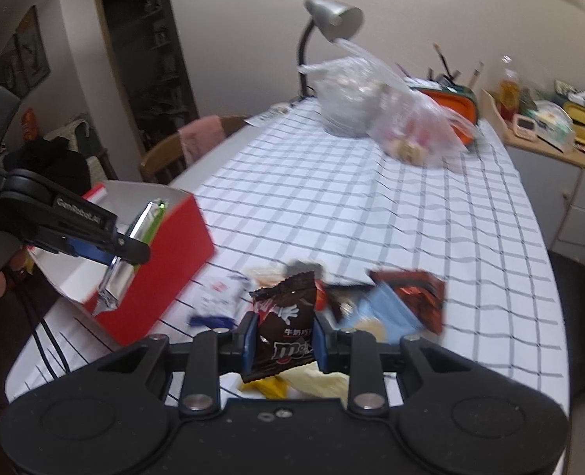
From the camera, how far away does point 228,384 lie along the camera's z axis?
0.276 metres

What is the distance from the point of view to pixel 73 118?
62.53 inches

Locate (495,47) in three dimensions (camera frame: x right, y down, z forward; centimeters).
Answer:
(69.5, -65.7, 64.8)

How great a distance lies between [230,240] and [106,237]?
30.7 cm

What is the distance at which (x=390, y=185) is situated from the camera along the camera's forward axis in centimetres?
52.2

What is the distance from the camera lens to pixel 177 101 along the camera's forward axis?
2957mm

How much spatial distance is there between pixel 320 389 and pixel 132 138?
237.7 centimetres

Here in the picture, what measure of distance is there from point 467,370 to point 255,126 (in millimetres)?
921

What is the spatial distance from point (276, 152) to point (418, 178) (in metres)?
0.344

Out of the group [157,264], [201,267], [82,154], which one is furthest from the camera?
[82,154]

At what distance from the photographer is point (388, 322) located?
26.3 cm

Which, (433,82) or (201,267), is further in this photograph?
(433,82)

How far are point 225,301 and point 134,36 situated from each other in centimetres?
361.7

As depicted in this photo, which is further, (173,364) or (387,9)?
(387,9)

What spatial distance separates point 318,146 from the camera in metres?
0.694

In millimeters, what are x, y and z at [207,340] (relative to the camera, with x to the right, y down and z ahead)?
(-27, 33, 87)

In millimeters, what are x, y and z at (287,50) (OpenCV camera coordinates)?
(-17, -733, 973)

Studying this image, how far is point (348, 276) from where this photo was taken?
0.369m

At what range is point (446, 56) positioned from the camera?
76.0cm

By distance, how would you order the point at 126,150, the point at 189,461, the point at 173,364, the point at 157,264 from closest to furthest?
1. the point at 189,461
2. the point at 173,364
3. the point at 157,264
4. the point at 126,150

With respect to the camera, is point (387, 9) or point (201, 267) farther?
point (387, 9)

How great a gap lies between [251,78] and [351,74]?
0.612m

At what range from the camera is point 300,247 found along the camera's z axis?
0.424 meters
